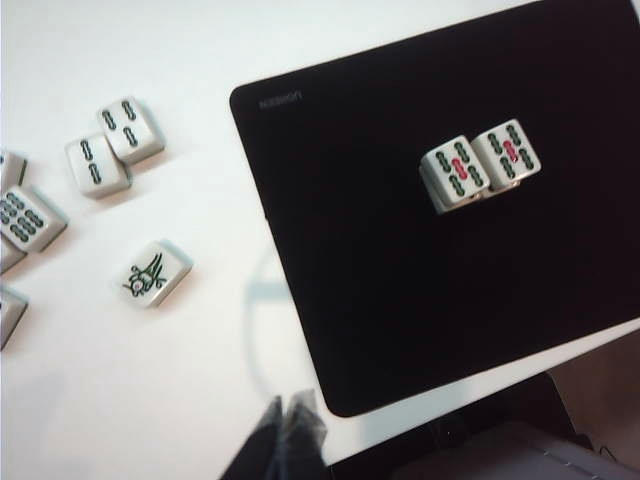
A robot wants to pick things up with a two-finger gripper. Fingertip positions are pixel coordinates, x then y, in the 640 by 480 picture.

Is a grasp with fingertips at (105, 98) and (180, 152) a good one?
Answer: Yes

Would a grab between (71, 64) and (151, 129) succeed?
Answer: No

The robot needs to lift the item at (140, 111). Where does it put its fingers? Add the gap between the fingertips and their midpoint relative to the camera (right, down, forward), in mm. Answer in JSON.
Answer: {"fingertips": [[88, 127], [147, 176]], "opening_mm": 64, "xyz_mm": [-172, -73, 372]}

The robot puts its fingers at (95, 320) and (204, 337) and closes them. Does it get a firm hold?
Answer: No

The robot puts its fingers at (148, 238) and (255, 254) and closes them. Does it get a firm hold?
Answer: No

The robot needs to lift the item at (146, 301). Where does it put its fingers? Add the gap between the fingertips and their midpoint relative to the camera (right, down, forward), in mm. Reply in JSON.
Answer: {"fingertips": [[130, 251], [183, 298]], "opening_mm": 57, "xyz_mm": [-137, 27, 362]}

